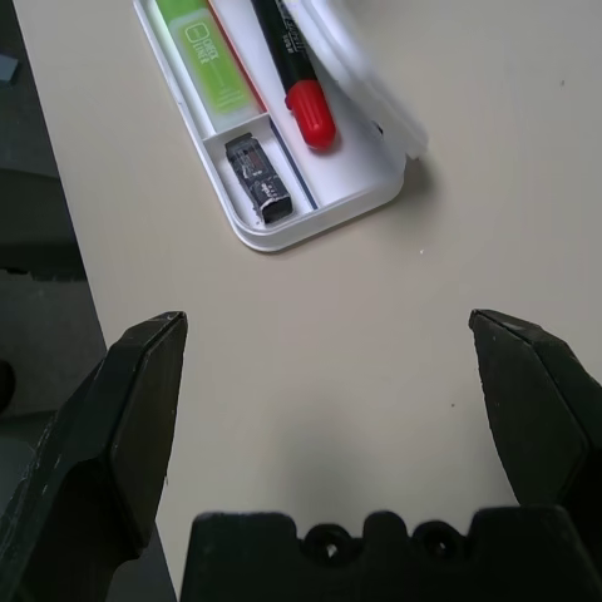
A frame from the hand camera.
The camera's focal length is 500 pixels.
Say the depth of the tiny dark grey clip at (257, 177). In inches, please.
9.1in.
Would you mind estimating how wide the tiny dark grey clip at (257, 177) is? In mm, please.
17mm.
